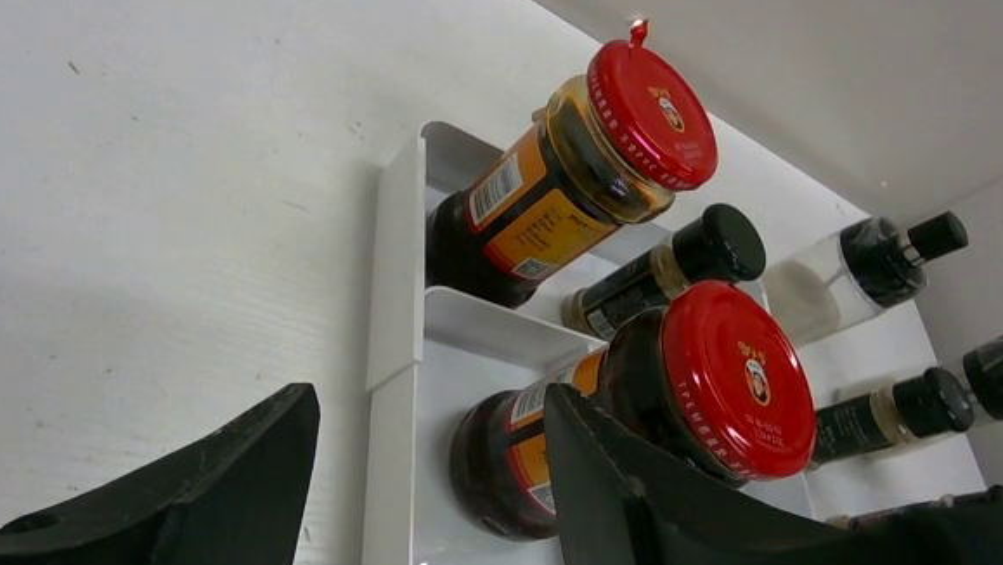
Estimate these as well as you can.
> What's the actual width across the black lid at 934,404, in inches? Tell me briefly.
The black lid at 934,404 has a width of 1.7 in.
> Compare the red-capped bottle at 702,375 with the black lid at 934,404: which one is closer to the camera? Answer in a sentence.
Of the red-capped bottle at 702,375 and the black lid at 934,404, the shallower in depth is the red-capped bottle.
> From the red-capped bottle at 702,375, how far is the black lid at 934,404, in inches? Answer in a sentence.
In the real scene, the red-capped bottle at 702,375 and the black lid at 934,404 are separated by 11.2 in, point to point.
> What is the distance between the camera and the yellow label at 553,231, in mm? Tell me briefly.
The depth of the yellow label at 553,231 is 285 mm.
